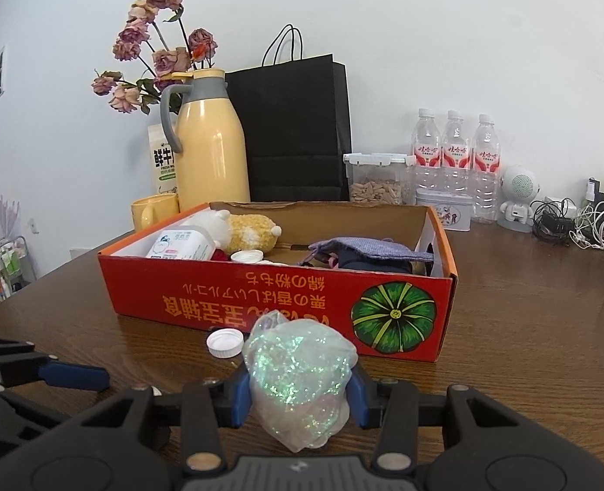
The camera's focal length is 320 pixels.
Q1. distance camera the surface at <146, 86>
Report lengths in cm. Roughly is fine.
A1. About 66 centimetres

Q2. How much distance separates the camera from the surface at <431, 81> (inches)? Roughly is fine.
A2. About 23 inches

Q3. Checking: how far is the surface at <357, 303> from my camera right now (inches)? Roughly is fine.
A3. About 8 inches

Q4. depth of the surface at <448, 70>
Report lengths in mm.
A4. About 562 millimetres

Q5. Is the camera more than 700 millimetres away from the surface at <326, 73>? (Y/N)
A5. N

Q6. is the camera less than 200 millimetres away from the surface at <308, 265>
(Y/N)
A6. N

